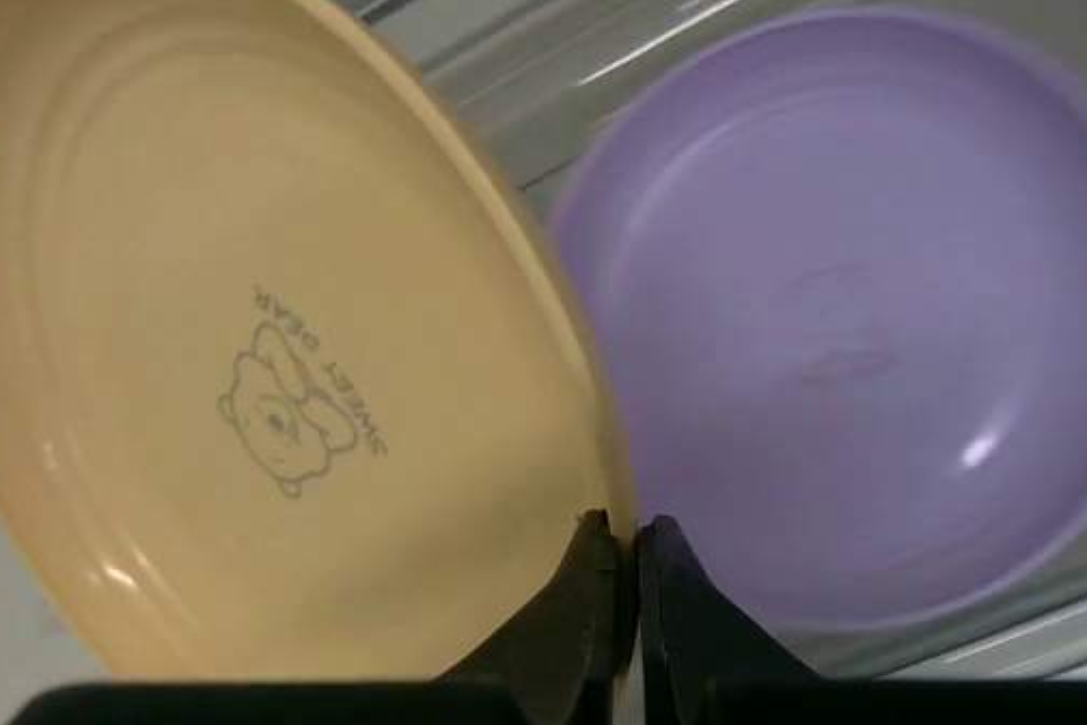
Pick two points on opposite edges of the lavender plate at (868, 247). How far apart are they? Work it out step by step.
Physical size ~ 18.6 cm
Opposite edges: (792, 18), (983, 596)
Apparent size = sqrt((983 - 792)**2 + (596 - 18)**2) = 609 px
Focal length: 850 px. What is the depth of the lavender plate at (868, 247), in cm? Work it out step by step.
Depth = focal length * physical size / apparent size = 850 * 18.6 / 609 = 26.0 cm
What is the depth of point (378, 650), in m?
0.193
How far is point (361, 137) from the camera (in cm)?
15.2
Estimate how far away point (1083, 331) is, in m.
0.245
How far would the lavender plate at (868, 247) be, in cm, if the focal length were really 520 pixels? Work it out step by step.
Depth = focal length * physical size / apparent size = 520 * 18.6 / 609 = 15.9 cm
